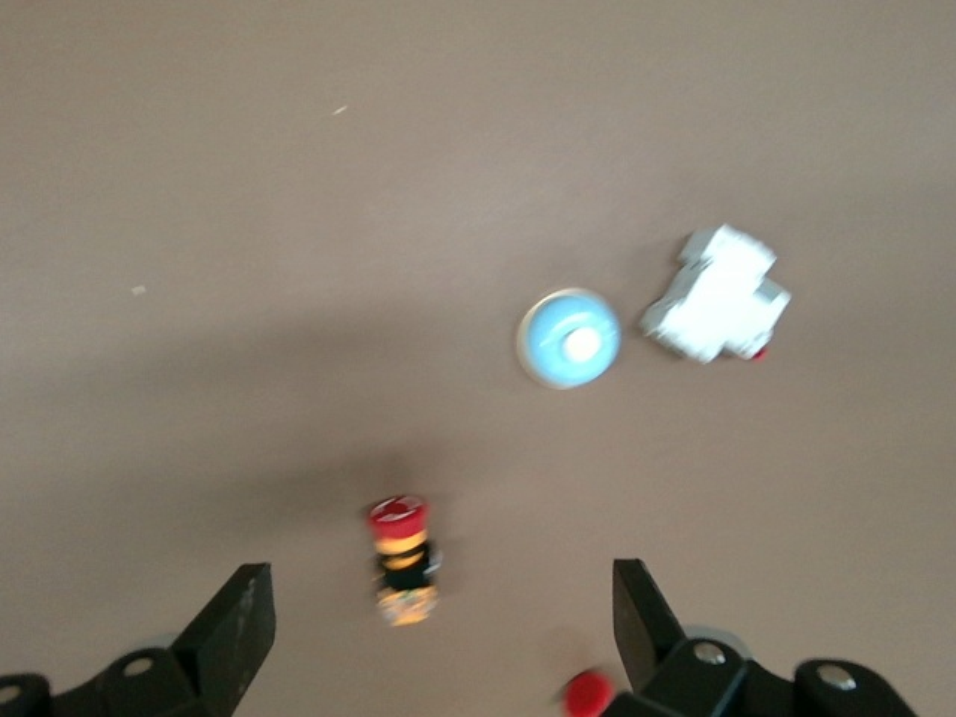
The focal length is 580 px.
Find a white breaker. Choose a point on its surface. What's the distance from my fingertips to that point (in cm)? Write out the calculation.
Where the fingertips would meet: pixel (443, 571), depth ≈ 16.4 cm
White breaker: pixel (719, 306), depth ≈ 36.3 cm
Ahead = object depth - fingertip depth = 36.3 - 16.4 = 19.9 cm
Right of the fingertips ≈ 16.1 cm
Down from the fingertips ≈ -9.4 cm
Total distance = √(ahead² + right² + down²) = √(19.9² + 16.1² + (-9.4)²) = 27.3 cm
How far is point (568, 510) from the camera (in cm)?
40.8
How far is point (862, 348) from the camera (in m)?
0.414
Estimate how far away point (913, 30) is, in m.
0.384
